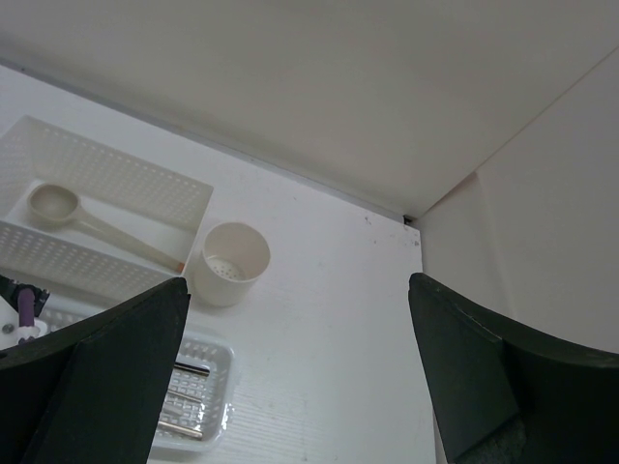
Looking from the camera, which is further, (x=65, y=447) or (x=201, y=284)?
(x=201, y=284)

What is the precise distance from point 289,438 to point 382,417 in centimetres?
12.7

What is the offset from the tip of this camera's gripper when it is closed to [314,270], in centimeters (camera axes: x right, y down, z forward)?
(1.0, 3.1, 39.8)

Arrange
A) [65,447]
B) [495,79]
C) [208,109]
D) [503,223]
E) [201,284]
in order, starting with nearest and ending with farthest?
[65,447], [201,284], [495,79], [503,223], [208,109]

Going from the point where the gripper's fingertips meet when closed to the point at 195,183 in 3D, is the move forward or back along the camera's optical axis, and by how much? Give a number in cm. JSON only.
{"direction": "forward", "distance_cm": 26.9}

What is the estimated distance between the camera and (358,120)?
1.832 feet

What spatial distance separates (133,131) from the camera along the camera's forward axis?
54.1 cm

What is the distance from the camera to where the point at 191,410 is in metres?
0.386

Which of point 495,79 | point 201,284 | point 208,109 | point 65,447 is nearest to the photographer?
point 65,447

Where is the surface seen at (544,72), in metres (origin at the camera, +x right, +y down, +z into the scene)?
(0.289, -0.201, 0.469)

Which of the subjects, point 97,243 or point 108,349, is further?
point 97,243

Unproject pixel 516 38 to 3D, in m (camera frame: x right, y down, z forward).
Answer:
(0.238, -0.228, 0.438)

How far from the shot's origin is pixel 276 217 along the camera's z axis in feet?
1.857

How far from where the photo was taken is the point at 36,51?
519 millimetres

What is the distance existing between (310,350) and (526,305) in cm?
26.5

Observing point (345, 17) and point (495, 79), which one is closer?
point (345, 17)

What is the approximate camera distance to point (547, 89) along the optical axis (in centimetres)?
48.7

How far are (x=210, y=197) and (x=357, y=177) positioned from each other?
1.030ft

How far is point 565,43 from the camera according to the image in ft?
1.436

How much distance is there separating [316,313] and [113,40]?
1.466 feet

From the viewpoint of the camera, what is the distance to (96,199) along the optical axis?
458mm

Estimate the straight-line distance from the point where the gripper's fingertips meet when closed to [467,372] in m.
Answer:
0.072

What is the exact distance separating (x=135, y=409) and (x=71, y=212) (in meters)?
0.398

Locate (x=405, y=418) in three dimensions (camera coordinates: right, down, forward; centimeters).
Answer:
(12.1, 23.5, 48.6)

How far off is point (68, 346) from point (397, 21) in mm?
472

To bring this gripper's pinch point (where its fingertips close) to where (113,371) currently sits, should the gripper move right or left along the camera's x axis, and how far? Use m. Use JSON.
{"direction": "left", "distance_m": 0.043}

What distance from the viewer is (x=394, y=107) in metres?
0.534
